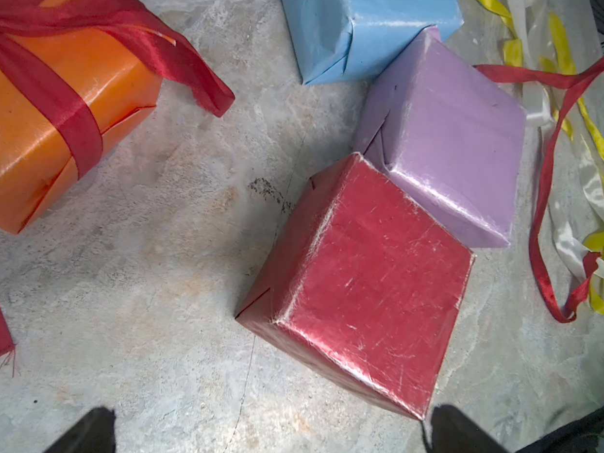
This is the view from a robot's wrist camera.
**Question:** Report the depth difference of the spot at pixel (419, 3) with respect to the spot at pixel (143, 241). Answer in a sentence.
**Answer:** From the camera, the spot at pixel (419, 3) is more distant than the spot at pixel (143, 241) by 2.1 in.

**Question:** What is the depth value of the white ribbon at pixel (526, 1)? Answer in a sentence.
**Answer:** In this image, the depth of the white ribbon at pixel (526, 1) is roughly 19.3 in.

**Question:** farther from camera: the spot at pixel (311, 144) than the spot at pixel (213, 223)?
**Answer:** yes

**Question:** For the log: distance between the spot at pixel (83, 121) and the white ribbon at pixel (526, 1)? Answer in a sentence.
**Answer:** The white ribbon at pixel (526, 1) lies at a distance from the spot at pixel (83, 121) of about 23.1 in.

**Question:** Which one is more distant from the lens: the spot at pixel (477, 262) or the spot at pixel (43, 97)? Answer in a sentence.
**Answer:** When the spot at pixel (477, 262) and the spot at pixel (43, 97) are compared by camera distance, the farther is the spot at pixel (477, 262).

**Question:** What's the 3D distance the spot at pixel (419, 3) to the spot at pixel (477, 262)? Answer in a sentence.
**Answer:** The segment joining the spot at pixel (419, 3) and the spot at pixel (477, 262) has a length of 10.0 in.

